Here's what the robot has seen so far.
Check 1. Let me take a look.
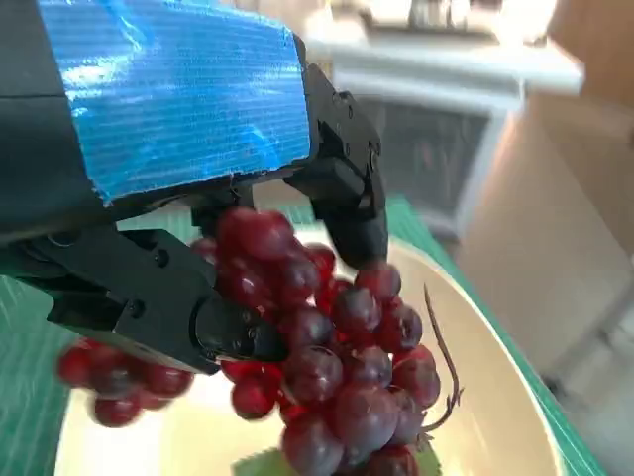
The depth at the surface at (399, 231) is 0.410 meters.
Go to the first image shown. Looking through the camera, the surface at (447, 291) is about 0.268 meters away.
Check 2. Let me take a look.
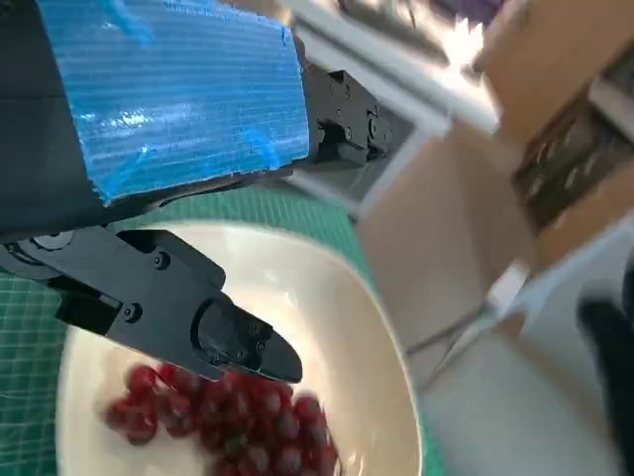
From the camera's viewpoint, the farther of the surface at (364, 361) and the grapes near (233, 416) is the surface at (364, 361).
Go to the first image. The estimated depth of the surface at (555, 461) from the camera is 0.190 meters.
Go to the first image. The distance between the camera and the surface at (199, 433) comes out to 0.223 meters.
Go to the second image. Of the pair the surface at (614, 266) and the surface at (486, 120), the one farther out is the surface at (486, 120).
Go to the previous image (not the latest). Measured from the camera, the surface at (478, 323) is 0.249 meters away.
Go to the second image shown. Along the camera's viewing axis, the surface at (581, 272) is 0.735 meters out.
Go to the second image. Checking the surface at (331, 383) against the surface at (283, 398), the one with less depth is the surface at (283, 398).
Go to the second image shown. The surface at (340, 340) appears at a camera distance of 0.339 meters.
